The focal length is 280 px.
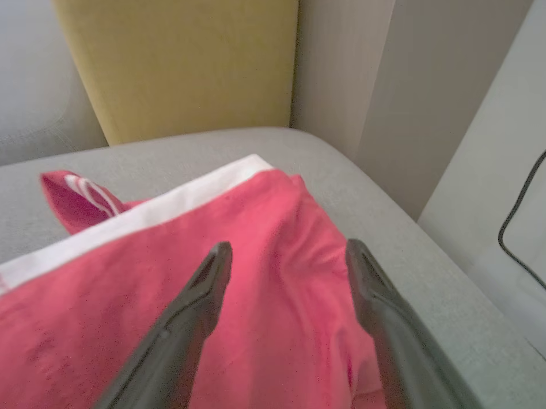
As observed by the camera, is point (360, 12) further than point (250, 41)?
No

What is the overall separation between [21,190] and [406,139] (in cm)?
46.1

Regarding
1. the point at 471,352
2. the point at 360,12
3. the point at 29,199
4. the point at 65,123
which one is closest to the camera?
the point at 471,352

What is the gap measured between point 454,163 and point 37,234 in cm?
55.9

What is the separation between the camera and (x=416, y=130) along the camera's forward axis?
0.412 meters

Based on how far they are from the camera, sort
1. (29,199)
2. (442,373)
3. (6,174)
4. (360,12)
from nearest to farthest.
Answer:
1. (442,373)
2. (29,199)
3. (6,174)
4. (360,12)

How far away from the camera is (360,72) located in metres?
0.363

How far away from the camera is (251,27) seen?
1.292 ft

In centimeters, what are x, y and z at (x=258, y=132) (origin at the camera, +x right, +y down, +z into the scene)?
(-1.9, -9.9, 40.3)

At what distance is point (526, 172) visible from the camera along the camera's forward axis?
36.9 cm

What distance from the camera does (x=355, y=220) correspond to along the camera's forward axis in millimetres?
236

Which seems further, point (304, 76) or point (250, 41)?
point (304, 76)

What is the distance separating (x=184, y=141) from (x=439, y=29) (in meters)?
0.328

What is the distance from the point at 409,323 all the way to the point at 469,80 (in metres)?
0.445

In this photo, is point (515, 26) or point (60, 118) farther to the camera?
point (60, 118)

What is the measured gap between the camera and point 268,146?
0.367 metres

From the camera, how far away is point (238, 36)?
15.51 inches

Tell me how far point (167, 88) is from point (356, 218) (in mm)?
317

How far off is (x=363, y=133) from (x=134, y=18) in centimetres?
30.8

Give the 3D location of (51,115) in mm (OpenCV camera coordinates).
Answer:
(-346, -138, 459)

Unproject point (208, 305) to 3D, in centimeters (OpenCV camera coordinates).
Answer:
(-1.9, 2.9, 8.1)

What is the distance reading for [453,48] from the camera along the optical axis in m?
0.349

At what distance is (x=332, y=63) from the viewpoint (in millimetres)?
408
